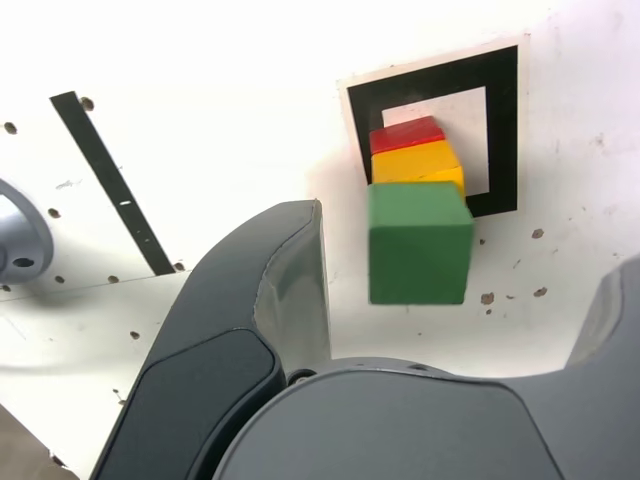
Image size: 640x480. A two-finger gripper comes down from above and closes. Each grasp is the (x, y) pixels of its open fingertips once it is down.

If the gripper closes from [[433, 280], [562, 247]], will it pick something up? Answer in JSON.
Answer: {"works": false, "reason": "slips"}

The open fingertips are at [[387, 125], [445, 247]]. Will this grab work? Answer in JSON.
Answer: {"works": false, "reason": "finger_hits_object"}

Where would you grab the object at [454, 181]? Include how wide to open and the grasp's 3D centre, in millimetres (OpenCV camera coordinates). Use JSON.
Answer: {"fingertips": [[338, 244], [488, 207]], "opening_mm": 68, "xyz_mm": [42, -6, 176]}

